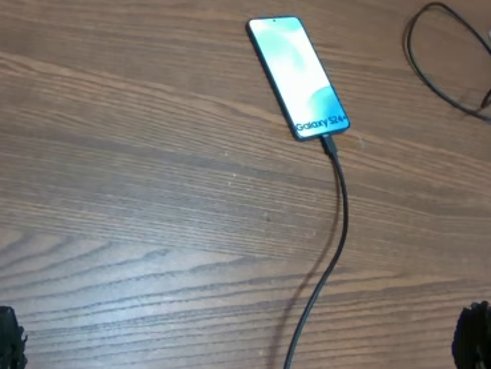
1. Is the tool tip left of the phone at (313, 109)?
Yes
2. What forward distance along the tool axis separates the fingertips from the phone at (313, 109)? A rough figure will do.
About 16 inches
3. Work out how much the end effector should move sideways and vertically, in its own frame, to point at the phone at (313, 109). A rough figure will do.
4 inches right, then 3 inches down
